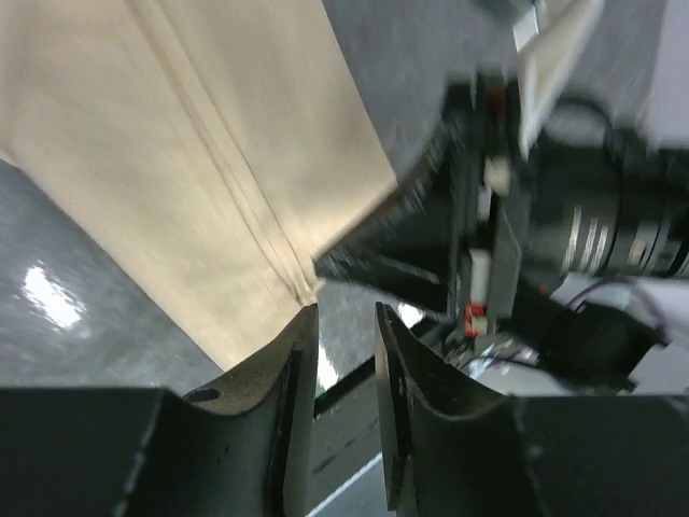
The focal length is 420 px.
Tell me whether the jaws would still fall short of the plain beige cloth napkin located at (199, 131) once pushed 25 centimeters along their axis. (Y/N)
N
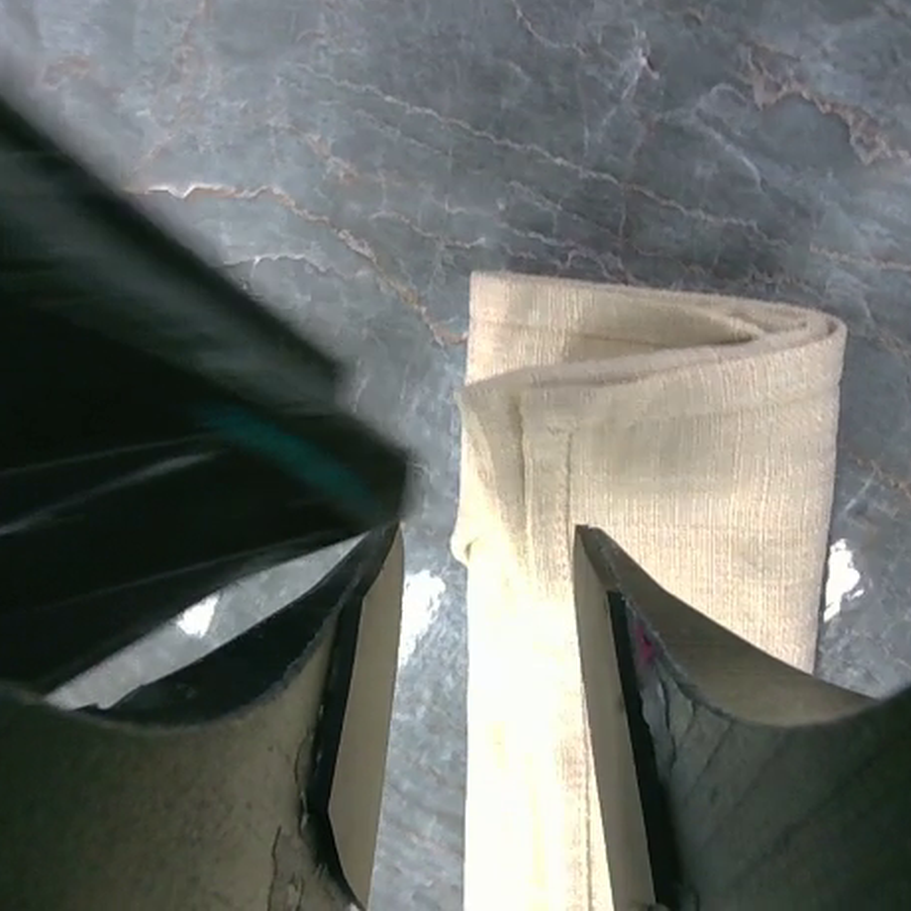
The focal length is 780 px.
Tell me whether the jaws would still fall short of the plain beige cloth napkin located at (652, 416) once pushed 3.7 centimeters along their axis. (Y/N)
N
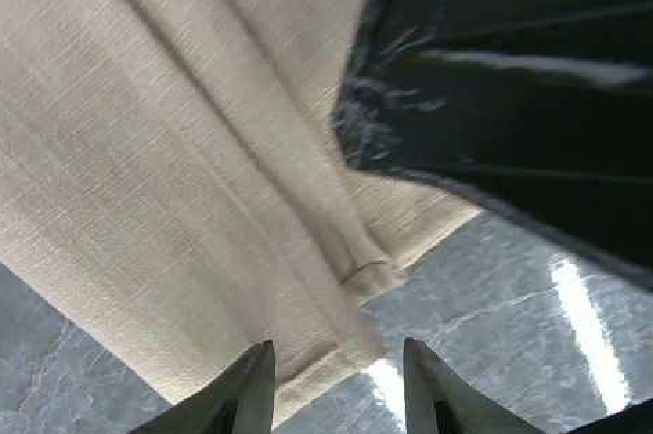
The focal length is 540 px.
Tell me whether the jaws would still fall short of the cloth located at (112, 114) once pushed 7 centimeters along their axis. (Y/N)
N
